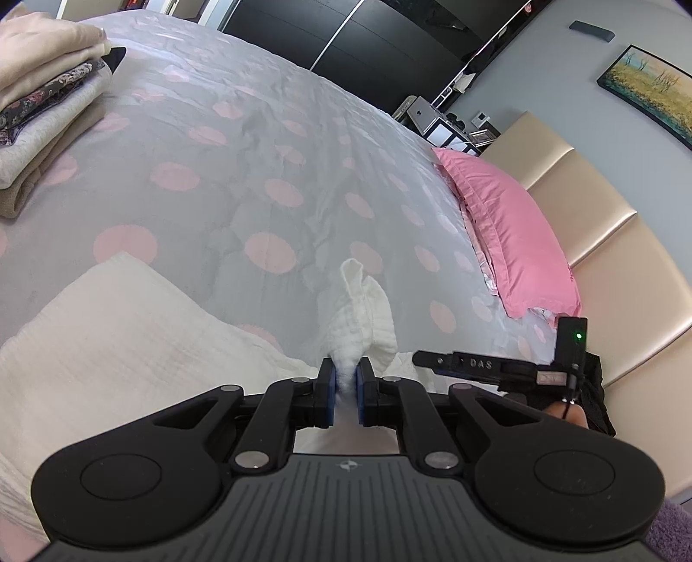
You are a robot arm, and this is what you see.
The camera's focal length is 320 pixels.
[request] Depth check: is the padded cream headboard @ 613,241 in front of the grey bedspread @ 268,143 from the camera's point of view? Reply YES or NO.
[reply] NO.
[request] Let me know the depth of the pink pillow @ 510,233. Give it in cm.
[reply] That's 89.8cm.
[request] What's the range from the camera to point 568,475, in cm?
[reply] Its depth is about 4.6cm.
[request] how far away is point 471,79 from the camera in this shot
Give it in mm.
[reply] The camera is 1946mm from point 471,79.
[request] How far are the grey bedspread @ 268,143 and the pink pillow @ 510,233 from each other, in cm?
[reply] About 73.9cm, straight-line.
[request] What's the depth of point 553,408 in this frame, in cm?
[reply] I'd estimate 24.4cm.
